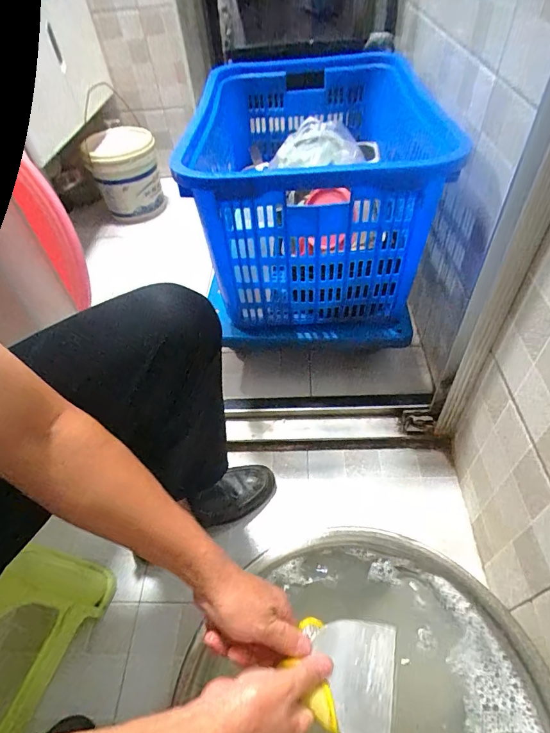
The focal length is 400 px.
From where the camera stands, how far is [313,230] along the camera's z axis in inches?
26.16

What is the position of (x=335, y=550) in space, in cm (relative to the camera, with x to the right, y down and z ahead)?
(9.1, 27.8, 60.5)

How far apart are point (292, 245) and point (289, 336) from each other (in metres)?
0.22

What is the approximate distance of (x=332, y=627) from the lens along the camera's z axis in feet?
1.52

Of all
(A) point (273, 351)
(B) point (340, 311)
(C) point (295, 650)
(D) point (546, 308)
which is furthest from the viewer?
(A) point (273, 351)

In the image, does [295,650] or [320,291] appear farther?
[320,291]

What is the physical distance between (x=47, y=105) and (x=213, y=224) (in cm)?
115.7

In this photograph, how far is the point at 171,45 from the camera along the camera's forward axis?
1.37 metres

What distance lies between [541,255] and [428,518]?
1.649 feet

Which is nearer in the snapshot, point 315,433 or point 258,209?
point 258,209

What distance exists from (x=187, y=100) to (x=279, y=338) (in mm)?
1145

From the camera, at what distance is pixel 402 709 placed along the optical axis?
1.639 ft

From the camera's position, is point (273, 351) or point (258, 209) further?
point (273, 351)

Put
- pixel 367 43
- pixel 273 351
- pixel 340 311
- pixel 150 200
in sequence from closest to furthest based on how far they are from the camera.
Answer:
pixel 340 311, pixel 273 351, pixel 367 43, pixel 150 200

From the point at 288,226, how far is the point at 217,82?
0.54 m

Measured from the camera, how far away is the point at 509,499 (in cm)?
60.0

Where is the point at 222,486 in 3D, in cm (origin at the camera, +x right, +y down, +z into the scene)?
(-10.0, 23.0, 77.0)

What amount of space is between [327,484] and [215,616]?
0.44 meters

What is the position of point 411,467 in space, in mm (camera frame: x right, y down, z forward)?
(281, 207, 824)

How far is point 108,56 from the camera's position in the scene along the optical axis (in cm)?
142.1

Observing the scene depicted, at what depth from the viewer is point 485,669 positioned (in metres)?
0.51

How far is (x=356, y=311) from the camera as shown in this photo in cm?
81.8

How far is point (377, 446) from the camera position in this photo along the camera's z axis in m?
0.85
